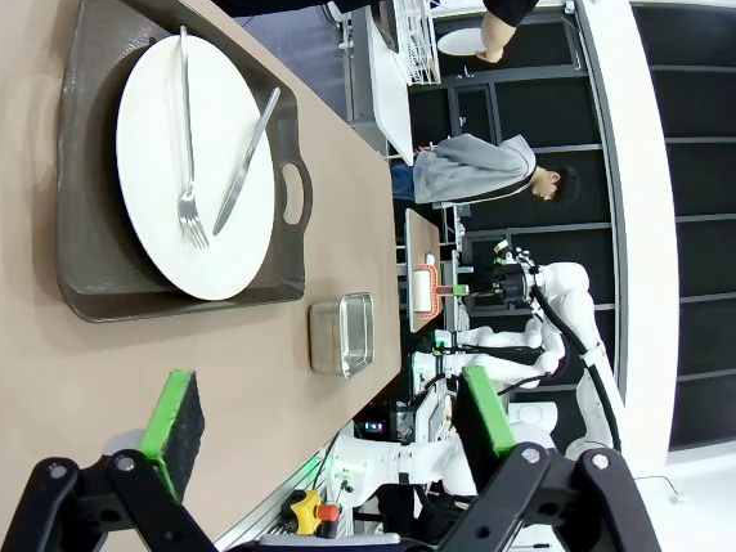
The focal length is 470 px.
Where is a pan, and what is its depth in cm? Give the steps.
Location: (344, 335)
Endpoints: (340, 298), (342, 376)
Size in pixels = √((342 - 340)² + (376 - 298)²) = 78 px
Physical size ≈ 11.3 cm
Distance = focal length × physical size / size in pixels = 470 × 11.3 / 78 = 68.1 cm
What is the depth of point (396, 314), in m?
1.256
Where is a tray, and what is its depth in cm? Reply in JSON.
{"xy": [81, 128], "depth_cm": 30.7}
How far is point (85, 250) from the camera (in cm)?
30.9
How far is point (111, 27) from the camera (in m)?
0.332
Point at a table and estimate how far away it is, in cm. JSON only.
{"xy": [17, 360], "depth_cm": 25.0}
